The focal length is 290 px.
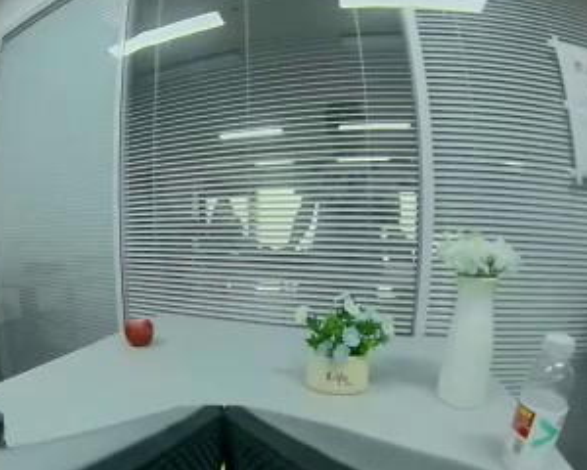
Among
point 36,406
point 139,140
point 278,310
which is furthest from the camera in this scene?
point 139,140

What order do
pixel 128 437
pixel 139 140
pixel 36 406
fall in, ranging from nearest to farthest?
1. pixel 128 437
2. pixel 36 406
3. pixel 139 140

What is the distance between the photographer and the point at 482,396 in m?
0.489

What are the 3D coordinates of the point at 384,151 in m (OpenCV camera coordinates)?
(0.293, -0.263, 0.945)

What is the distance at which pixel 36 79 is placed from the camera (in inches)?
45.92

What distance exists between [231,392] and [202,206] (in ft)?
2.252

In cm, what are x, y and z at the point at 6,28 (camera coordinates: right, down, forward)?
(-183.2, -150.4, 121.0)

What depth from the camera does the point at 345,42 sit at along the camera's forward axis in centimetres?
96.1

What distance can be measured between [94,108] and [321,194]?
3.530 ft

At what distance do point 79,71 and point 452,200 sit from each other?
1680 mm

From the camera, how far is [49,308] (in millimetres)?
1140

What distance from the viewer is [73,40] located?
1.132m

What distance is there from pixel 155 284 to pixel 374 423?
91.5 centimetres

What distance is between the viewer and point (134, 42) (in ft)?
3.542

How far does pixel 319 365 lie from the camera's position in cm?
54.9

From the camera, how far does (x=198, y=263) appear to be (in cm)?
102.2

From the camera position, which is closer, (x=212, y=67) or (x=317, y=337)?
(x=317, y=337)

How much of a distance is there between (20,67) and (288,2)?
5.299 ft

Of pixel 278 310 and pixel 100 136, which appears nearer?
pixel 278 310

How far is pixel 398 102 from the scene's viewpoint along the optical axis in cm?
93.9

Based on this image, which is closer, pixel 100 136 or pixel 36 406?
pixel 36 406

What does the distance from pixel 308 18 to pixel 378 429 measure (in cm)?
122.6

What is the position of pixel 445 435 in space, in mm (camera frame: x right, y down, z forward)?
(257, 308, 404)
